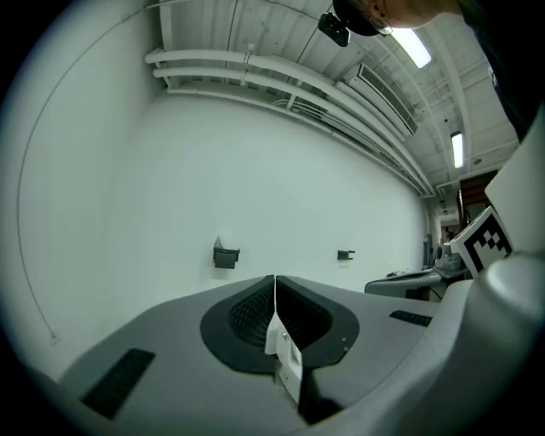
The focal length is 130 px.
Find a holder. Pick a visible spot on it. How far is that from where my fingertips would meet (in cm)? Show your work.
Where the fingertips would meet: at (282, 275), depth ≈ 11.0 cm
Holder: at (226, 255), depth ≈ 81.0 cm
Ahead = object depth - fingertip depth = 81.0 - 11.0 = 70.0 cm
Right of the fingertips ≈ -32.5 cm
Down from the fingertips ≈ 20.9 cm
Distance = √(ahead² + right² + down²) = √(70.0² + (-32.5)² + 20.9²) = 80.0 cm
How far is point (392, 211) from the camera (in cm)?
184.0
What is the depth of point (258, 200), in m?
1.050
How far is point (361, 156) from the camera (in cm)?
172.5
